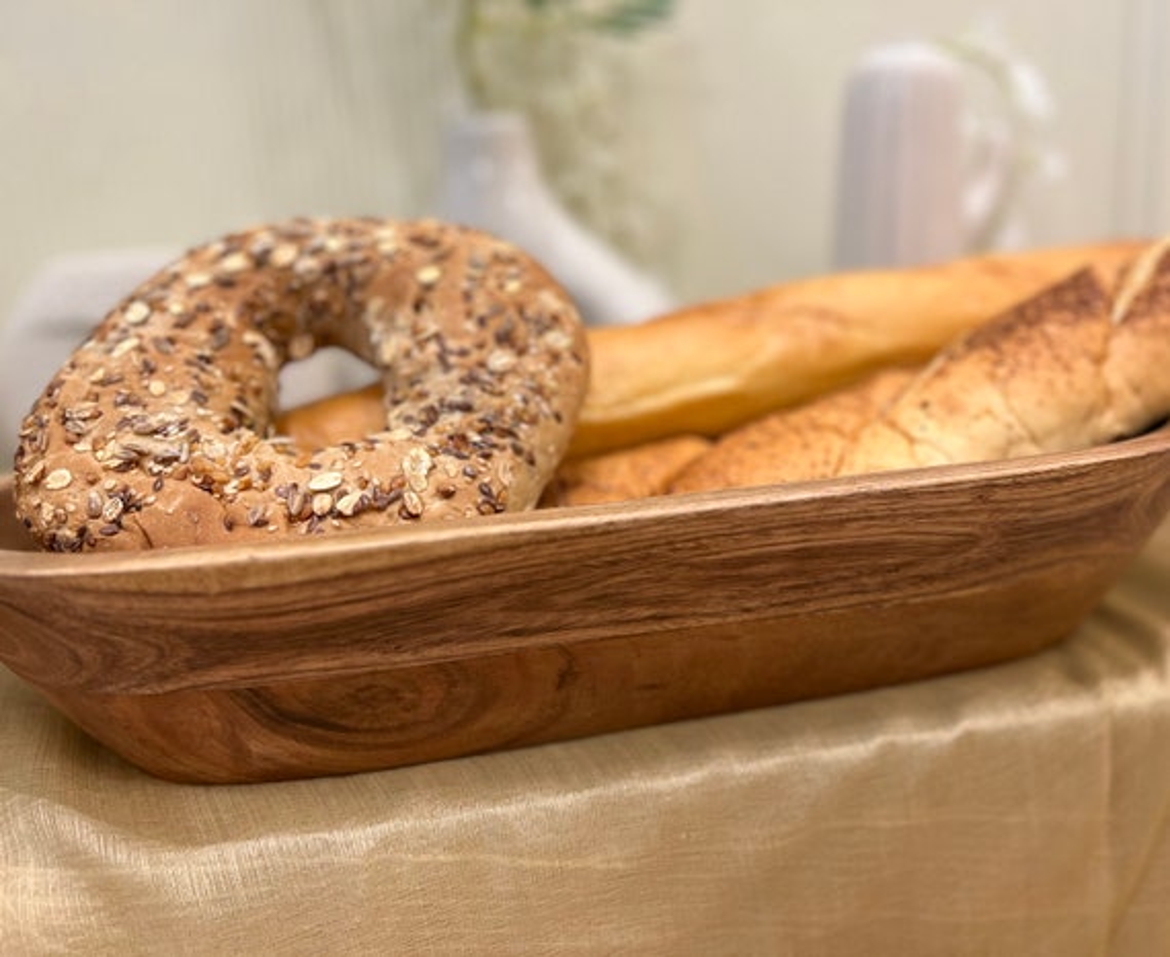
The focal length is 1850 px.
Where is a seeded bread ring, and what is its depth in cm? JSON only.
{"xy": [228, 356], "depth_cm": 51.5}
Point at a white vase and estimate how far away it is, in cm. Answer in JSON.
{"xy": [538, 218], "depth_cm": 97.8}
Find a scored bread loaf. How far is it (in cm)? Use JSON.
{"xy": [770, 346], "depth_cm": 58.5}
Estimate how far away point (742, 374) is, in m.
0.580
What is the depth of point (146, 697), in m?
0.450
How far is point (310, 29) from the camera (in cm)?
105.9
